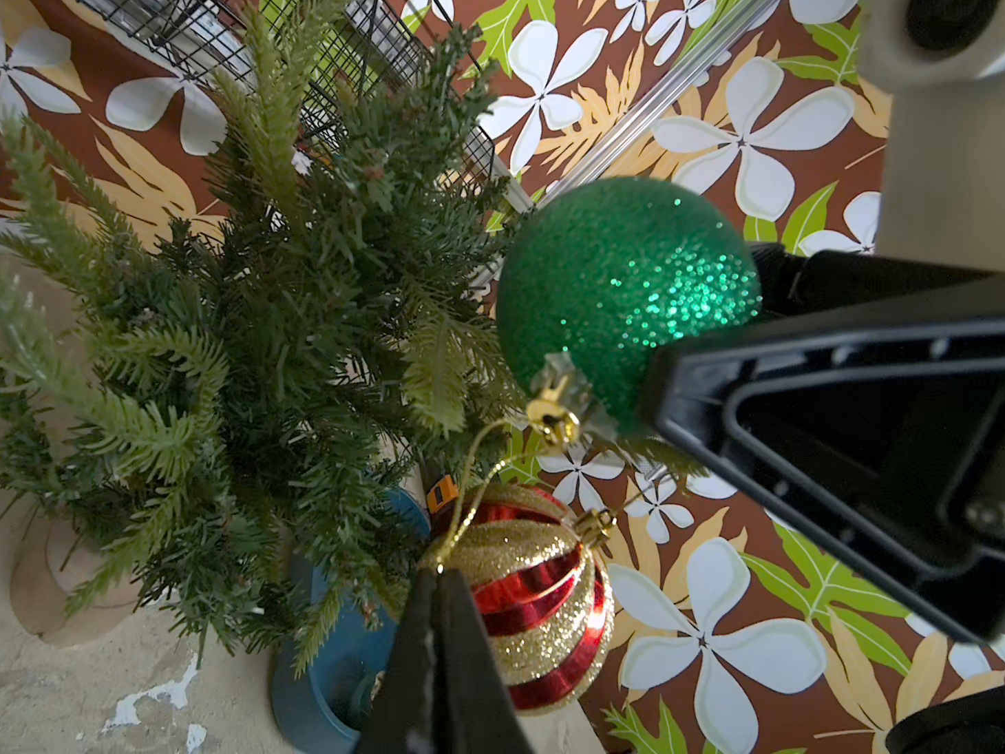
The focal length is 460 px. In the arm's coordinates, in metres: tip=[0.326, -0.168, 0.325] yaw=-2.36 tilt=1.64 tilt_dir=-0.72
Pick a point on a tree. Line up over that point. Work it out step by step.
Tree: at (295, 362)
Where the gripper would land: (437, 597)
Gap right in the image ~ -0.045 m
Gap up in the image ~ 0.091 m
Image right, in the arm's axes = (cos(yaw), sin(yaw)) = (cos(-2.36), sin(-2.36)) = (-0.710, -0.704)
Image up, in the arm's axes = (-sin(yaw), cos(yaw)) = (0.704, -0.710)
Move = gap right * image right + gap up * image up = -0.045 * (-0.710, -0.704) + 0.091 * (0.704, -0.710) = (0.096, -0.033) m
Target = tip + move = (0.326, -0.168) + (0.096, -0.033) = (0.422, -0.201) m
Distance to move = sqrt(0.096**2 + (-0.033)**2) = 0.102 m
Lined up before moving (within 0.02 m)? 0.102 >= 0.02, so no
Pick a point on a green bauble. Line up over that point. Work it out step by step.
Green bauble: at (630, 270)
Where the gripper would land: (437, 597)
Gap right in the image ~ -0.016 m (as if seen from straight overhead; perspective puts the point's pixel right of the landing spot)
Gap up in the image ~ 0.016 m
Image right, in the arm's axes = (cos(yaw), sin(yaw)) = (cos(-2.36), sin(-2.36)) = (-0.710, -0.704)
Image up, in the arm's axes = (-sin(yaw), cos(yaw)) = (0.704, -0.710)
Move = gap right * image right + gap up * image up = -0.016 * (-0.710, -0.704) + 0.016 * (0.704, -0.710) = (0.023, 0.000) m
Target = tip + move = (0.326, -0.168) + (0.023, 0.000) = (0.349, -0.168) m
Distance to move = sqrt(0.023**2 + 0.000**2) = 0.023 m
Lined up before moving (within 0.02 m)? 0.023 >= 0.02, so no
